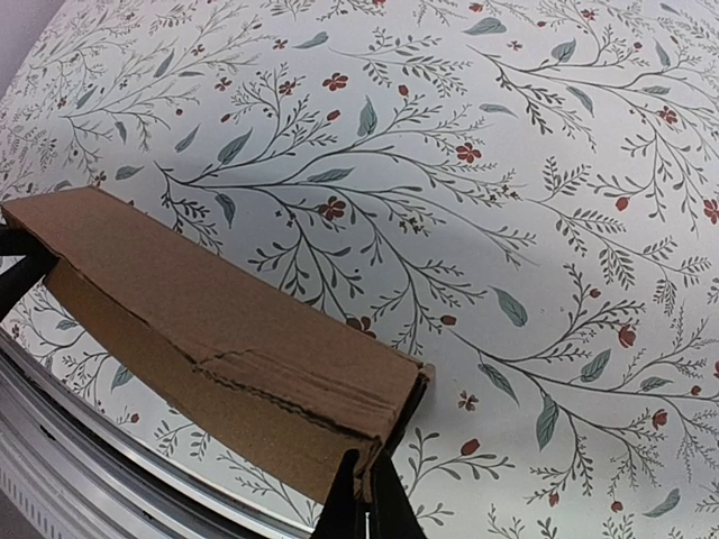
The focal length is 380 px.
From this vantage point, how far off is the surface at (82, 103)?
Answer: 30.1 centimetres
depth of the surface at (75, 160)
Answer: 28.2 centimetres
is the camera less than 50 centimetres away from the surface at (57, 153)
Answer: Yes
depth check: the surface at (100, 320) vs the surface at (114, 467), which is farther
Answer: The surface at (114, 467)
Tell me the distance between the surface at (82, 103) and the surface at (114, 467).
Answer: 34.7 centimetres
Depth comparison between the surface at (114, 109) and the surface at (53, 263): which is farther?
Answer: The surface at (114, 109)
